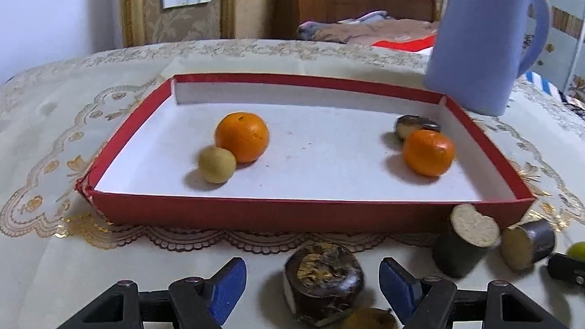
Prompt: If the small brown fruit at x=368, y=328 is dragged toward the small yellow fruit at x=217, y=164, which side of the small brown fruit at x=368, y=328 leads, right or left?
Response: left

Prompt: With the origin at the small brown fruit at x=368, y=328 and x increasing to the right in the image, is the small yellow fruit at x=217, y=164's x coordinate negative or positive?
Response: negative

